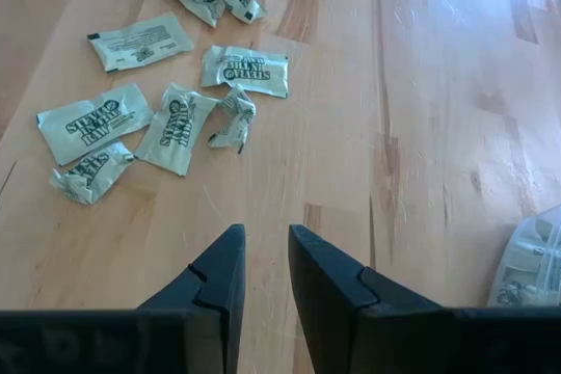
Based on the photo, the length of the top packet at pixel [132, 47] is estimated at 0.06 metres.
